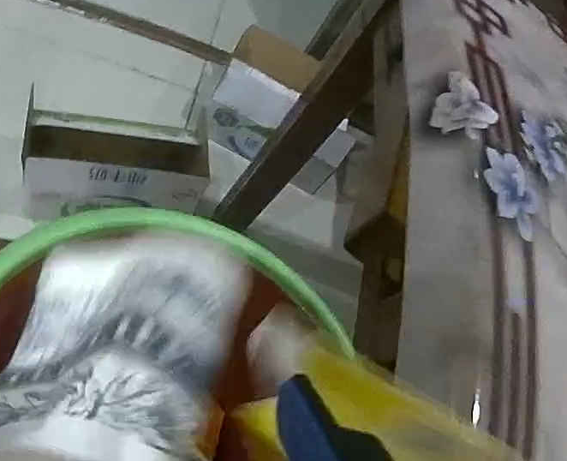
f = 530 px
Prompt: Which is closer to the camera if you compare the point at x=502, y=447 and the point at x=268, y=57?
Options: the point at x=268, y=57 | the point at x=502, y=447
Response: the point at x=502, y=447

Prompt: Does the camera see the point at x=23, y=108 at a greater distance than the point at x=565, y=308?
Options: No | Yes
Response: Yes

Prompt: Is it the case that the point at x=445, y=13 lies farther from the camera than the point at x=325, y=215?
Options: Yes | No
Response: No

